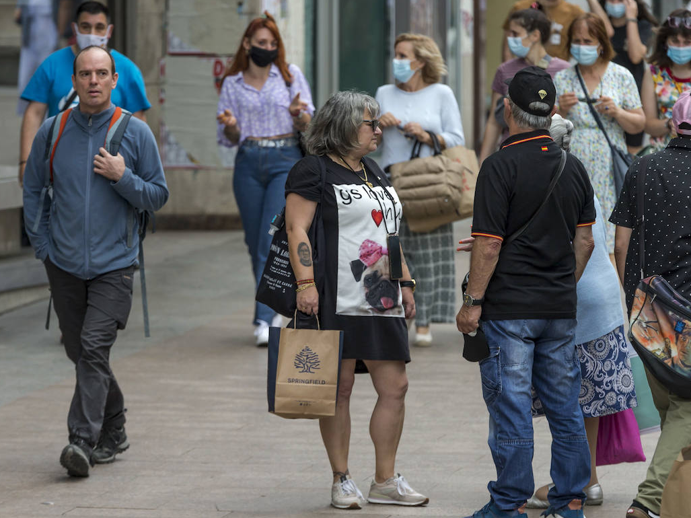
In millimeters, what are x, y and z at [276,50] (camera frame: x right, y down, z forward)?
(-409, -1244, 17376)

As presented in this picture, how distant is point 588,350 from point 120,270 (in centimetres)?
259

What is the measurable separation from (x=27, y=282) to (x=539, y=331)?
1034 cm

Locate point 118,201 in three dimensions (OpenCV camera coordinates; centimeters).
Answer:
(-100, -25, 1290)

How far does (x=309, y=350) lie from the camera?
11.0m

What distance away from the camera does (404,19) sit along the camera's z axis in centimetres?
3283

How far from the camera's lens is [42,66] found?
1663 cm

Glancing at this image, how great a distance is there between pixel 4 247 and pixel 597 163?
535cm

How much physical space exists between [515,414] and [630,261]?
712 millimetres

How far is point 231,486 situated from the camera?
40.2 feet

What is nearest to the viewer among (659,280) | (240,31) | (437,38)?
(659,280)

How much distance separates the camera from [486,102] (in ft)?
135

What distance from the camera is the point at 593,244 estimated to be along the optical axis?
1075 centimetres

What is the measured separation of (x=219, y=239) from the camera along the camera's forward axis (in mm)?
26047

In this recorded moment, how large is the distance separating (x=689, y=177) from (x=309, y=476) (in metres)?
2.96

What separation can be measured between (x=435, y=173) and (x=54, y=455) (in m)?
4.12

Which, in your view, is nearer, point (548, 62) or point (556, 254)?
point (556, 254)

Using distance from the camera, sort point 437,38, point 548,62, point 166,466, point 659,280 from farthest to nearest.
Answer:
point 437,38
point 548,62
point 166,466
point 659,280

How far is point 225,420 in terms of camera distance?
47.7 feet

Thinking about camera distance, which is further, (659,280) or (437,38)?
(437,38)

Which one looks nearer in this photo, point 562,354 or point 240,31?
point 562,354

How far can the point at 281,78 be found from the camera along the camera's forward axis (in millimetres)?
17658

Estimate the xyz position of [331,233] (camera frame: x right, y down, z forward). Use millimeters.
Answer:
(-55, -98, 11306)
